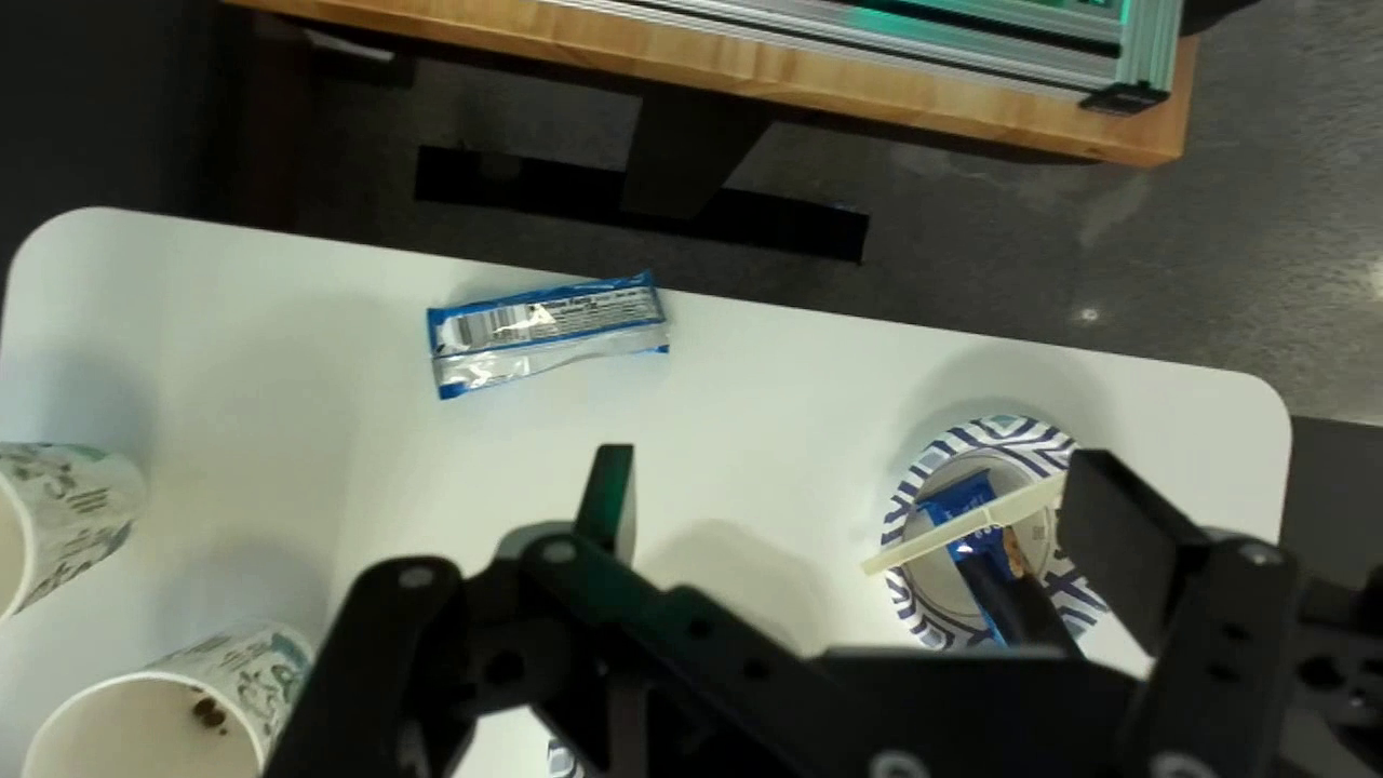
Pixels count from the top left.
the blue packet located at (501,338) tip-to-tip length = 125 millimeters.
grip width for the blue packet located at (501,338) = 43 millimeters.
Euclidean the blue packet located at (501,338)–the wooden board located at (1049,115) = 371 millimeters.
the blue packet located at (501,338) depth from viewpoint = 413 millimeters.
